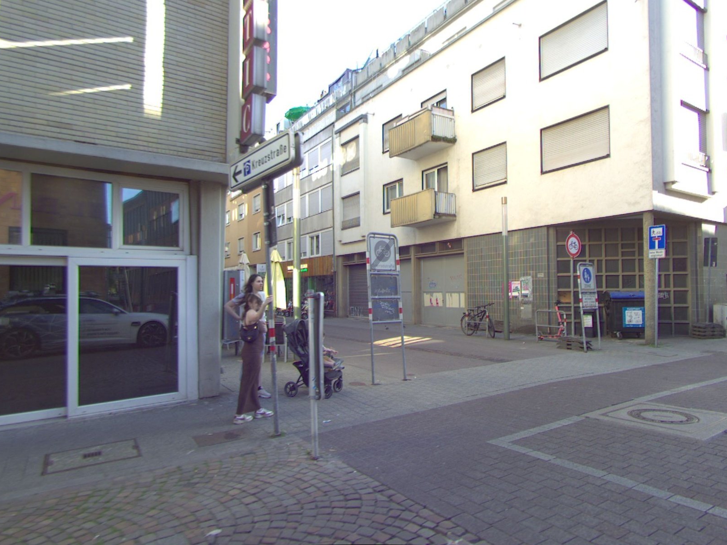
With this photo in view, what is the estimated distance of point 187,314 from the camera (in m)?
6.51

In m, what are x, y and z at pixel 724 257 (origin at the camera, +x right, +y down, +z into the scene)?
(12.55, -0.50, 15.36)

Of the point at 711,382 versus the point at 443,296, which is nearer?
the point at 711,382

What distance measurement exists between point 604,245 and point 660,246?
10.1 ft

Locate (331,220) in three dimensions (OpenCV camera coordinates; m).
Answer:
(-2.03, -3.15, 28.02)

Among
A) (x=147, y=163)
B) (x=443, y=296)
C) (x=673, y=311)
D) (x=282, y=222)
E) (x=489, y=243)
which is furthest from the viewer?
(x=282, y=222)

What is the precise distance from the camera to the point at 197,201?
6545 mm

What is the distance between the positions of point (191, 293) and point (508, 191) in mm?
12932

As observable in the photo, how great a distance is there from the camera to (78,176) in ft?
19.2

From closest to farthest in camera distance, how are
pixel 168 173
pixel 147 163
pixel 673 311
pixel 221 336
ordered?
1. pixel 147 163
2. pixel 168 173
3. pixel 221 336
4. pixel 673 311

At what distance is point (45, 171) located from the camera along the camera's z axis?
564 centimetres

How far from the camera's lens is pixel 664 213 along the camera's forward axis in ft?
43.6

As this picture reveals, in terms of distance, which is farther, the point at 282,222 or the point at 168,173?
the point at 282,222

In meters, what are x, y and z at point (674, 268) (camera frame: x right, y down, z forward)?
(10.10, -0.12, 14.38)

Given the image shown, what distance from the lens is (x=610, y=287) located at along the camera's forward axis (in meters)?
14.0

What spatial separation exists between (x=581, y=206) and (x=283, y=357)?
399 inches

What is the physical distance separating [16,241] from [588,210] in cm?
1396

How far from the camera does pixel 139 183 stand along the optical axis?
20.5ft

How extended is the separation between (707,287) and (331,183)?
1974 centimetres

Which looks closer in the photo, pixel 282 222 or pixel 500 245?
pixel 500 245

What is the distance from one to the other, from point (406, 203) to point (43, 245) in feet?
49.5

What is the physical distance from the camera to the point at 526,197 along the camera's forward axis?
1571cm

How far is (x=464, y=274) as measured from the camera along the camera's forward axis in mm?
18421
